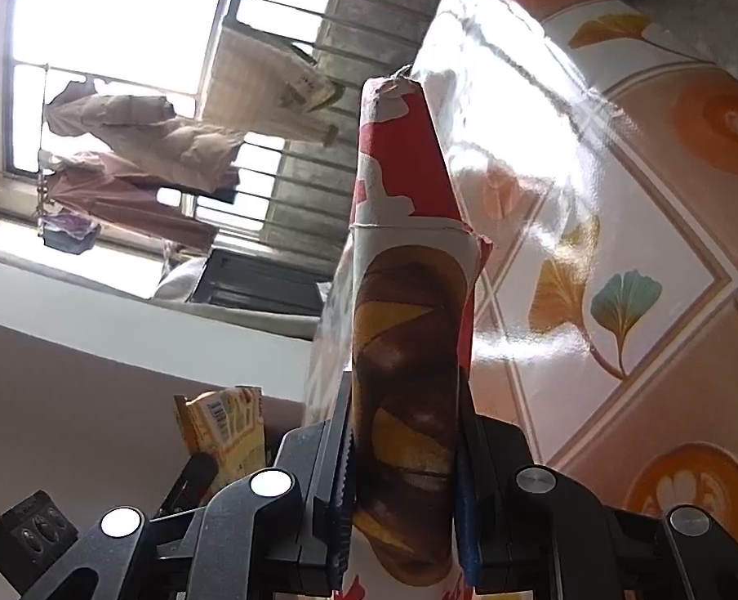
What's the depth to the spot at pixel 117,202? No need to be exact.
Roughly 203 centimeters.
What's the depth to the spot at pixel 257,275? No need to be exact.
Roughly 204 centimeters.
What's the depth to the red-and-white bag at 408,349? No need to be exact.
Roughly 9 centimeters.
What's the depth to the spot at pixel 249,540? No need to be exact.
Roughly 7 centimeters.
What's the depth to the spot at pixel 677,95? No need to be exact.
Roughly 14 centimeters.
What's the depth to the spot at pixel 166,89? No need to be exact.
Roughly 234 centimeters.
